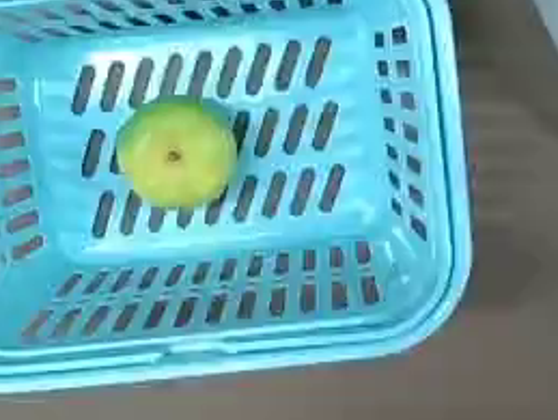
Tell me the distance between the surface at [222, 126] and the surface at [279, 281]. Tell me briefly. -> Around 11.4 centimeters, point to point.
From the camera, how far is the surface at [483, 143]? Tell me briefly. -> About 61.7 centimeters from the camera.
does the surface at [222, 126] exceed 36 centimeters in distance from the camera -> Yes.
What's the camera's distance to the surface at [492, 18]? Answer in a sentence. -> The depth is 60.1 centimeters.
